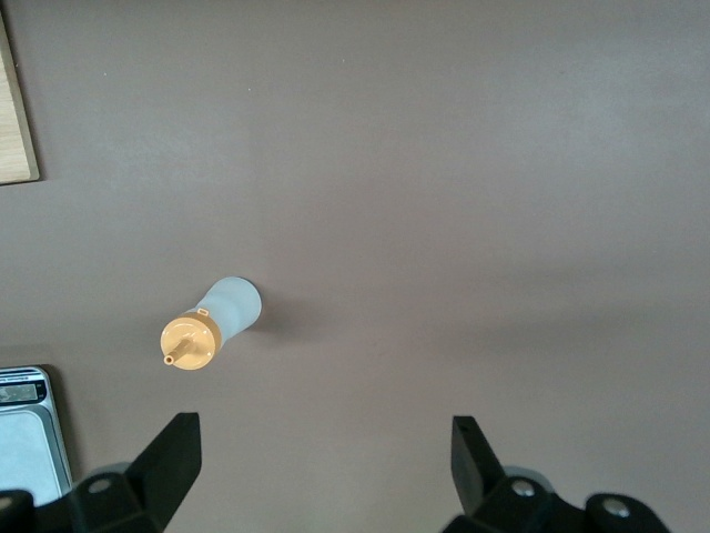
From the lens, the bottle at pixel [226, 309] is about 46 centimetres away.
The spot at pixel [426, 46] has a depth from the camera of 50 centimetres.
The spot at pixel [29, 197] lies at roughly 54 centimetres from the camera.
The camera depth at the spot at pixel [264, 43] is 51 centimetres.
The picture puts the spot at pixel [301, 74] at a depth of 51 centimetres.
